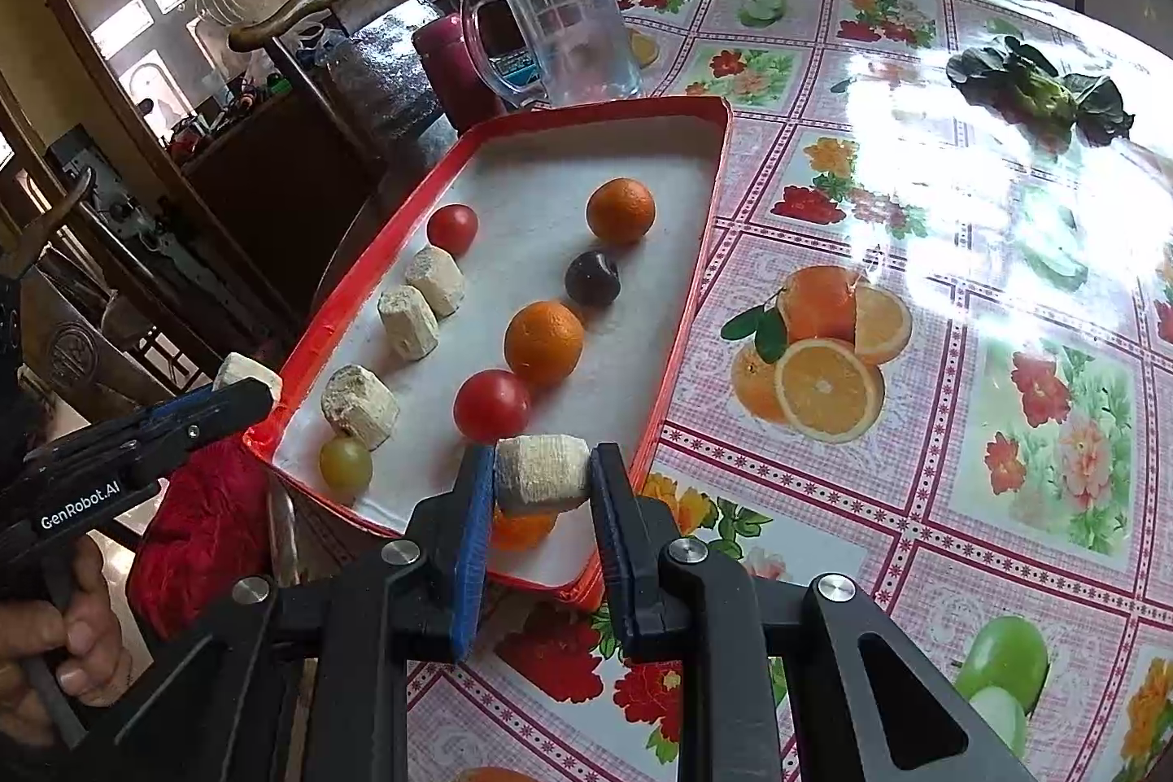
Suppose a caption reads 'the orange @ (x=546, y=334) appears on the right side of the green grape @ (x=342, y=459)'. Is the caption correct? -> yes
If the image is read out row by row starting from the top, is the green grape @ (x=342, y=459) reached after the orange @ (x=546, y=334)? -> yes
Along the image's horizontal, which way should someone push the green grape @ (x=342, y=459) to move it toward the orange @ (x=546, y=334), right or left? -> right
